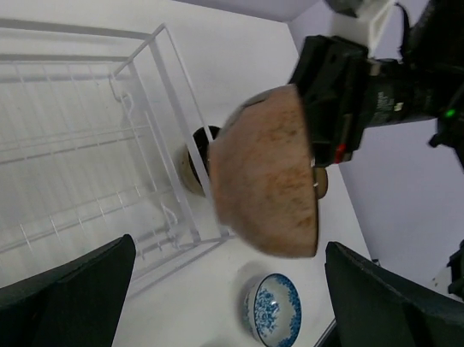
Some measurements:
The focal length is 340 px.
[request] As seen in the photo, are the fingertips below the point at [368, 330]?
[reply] no
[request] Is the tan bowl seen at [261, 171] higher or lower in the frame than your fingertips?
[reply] higher
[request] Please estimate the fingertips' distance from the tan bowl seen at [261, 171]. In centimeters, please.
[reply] 6.8 cm
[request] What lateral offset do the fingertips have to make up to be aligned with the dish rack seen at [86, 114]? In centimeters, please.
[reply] 19.5 cm to the left
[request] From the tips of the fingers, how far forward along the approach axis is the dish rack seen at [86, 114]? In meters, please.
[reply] 0.274 m
